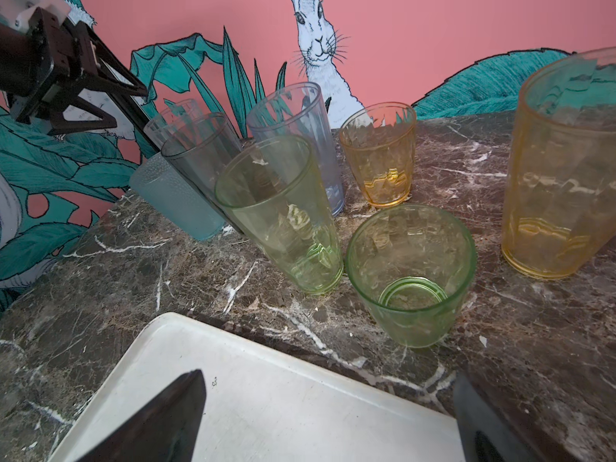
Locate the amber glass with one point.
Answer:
(378,155)

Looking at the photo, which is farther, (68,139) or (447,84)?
(68,139)

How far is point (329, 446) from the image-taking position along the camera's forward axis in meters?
0.193

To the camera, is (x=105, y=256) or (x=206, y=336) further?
(x=105, y=256)

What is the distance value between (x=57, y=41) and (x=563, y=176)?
1.407 ft

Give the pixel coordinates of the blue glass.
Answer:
(293, 128)

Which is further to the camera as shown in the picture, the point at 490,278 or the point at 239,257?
the point at 239,257

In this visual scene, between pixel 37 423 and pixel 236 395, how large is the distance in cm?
25.7

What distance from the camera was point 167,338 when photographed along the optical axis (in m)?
0.317

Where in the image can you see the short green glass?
[410,276]

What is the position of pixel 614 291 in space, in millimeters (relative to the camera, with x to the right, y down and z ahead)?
(241, 44, 185)

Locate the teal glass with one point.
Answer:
[173,199]

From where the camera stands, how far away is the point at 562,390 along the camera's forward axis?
0.536 ft

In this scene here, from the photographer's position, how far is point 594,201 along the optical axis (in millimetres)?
139

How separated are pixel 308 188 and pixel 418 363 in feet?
0.526

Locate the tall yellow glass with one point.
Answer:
(592, 159)

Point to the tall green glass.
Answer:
(280, 224)

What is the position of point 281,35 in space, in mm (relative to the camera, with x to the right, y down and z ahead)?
(-41, -288, 425)

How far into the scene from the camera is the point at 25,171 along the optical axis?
546mm

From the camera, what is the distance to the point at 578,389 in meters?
0.161

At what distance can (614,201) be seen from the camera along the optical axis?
0.445ft

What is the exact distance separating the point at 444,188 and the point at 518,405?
8.59 inches

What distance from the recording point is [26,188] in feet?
1.800
